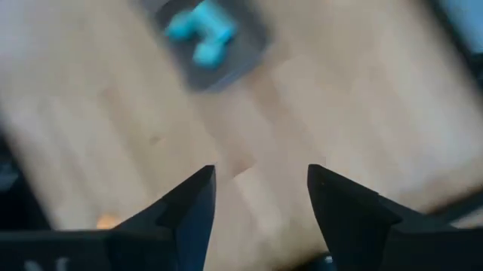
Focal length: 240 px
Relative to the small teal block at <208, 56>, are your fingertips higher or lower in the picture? Lower
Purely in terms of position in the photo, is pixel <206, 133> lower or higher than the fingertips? Higher
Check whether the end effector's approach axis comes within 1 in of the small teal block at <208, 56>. Nope
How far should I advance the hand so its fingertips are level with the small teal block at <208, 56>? Roughly 30 cm
